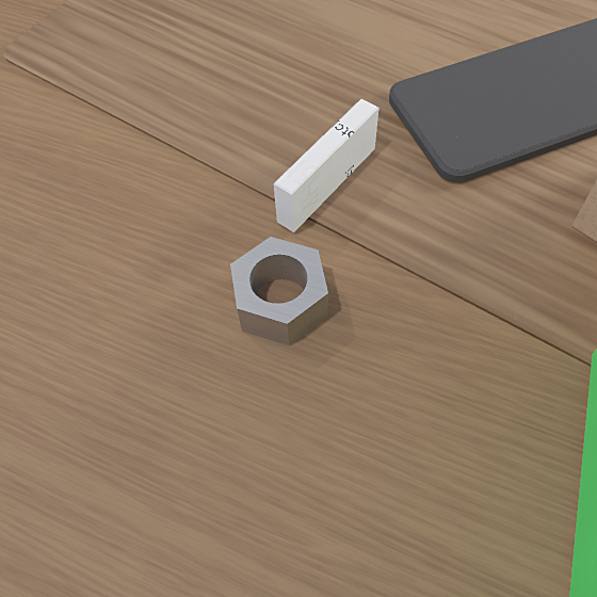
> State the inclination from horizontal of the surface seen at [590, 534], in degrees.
roughly 90°
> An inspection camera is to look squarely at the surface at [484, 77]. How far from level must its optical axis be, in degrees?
roughly 90°
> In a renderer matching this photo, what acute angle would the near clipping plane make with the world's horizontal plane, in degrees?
roughly 31°
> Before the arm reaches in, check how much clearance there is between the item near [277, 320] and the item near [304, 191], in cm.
roughly 1.7 centimeters
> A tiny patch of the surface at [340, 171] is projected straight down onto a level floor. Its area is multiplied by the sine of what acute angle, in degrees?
roughly 0°
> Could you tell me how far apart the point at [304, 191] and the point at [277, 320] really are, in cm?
roughly 6.5 centimeters
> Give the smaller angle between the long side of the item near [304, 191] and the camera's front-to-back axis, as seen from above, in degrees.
roughly 41°
